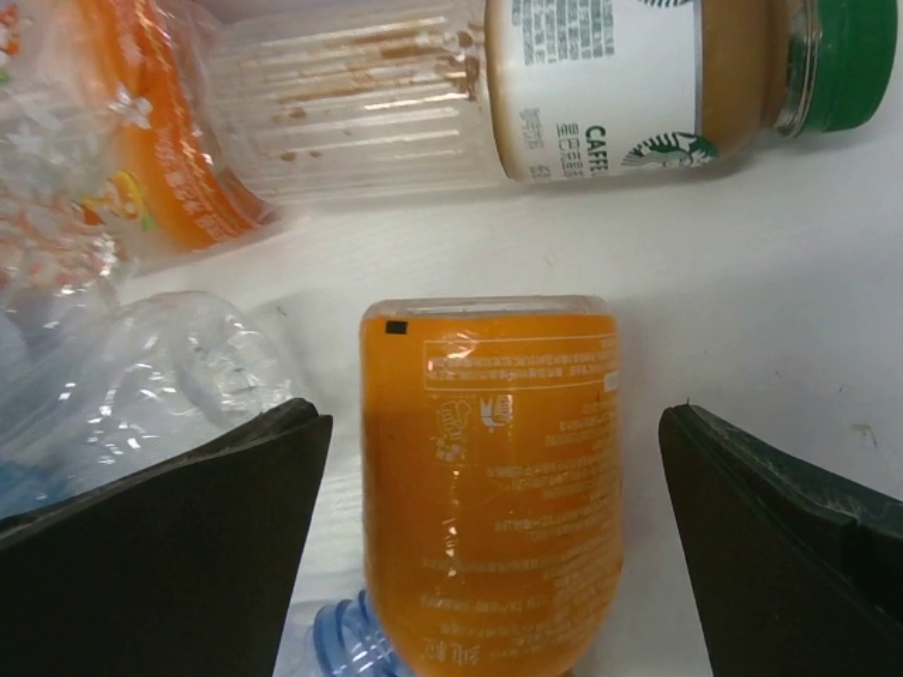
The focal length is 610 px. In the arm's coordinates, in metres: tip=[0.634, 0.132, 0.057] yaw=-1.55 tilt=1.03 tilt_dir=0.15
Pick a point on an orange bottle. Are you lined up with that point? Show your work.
Orange bottle: pixel (488, 370)
Going straight down, the gripper lands at: (491, 412)
Offset right in the picture ~ 0.006 m
Offset up in the picture ~ 0.008 m
Picture right, in the arm's axes = (cos(yaw), sin(yaw)) = (cos(-1.55), sin(-1.55)) = (0.021, -1.000)
Picture up, in the arm's axes = (-sin(yaw), cos(yaw)) = (1.000, 0.021)
Move = offset right * picture right + offset up * picture up = 0.006 * (0.021, -1.000) + 0.008 * (1.000, 0.021) = (0.008, -0.006) m
Goal = tip + move = (0.634, 0.132) + (0.008, -0.006) = (0.642, 0.126) m
Length of the move = sqrt(0.008**2 + (-0.006)**2) = 0.010 m
Lined up (within 0.02 m)? 0.010 < 0.02, so yes
